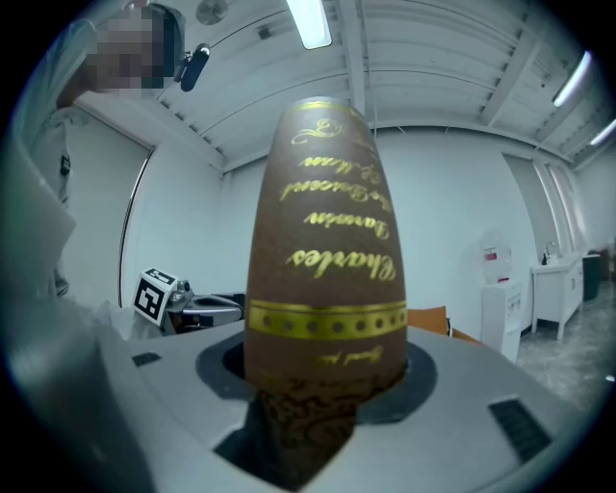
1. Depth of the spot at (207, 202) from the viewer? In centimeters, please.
159.7 centimeters
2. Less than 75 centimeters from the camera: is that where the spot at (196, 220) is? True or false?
false
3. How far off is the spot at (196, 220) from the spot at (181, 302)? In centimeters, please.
173.3 centimeters
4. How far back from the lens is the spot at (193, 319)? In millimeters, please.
185 millimeters
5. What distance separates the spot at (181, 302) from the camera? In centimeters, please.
19.0 centimeters
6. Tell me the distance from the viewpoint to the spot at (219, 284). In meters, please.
1.595 meters
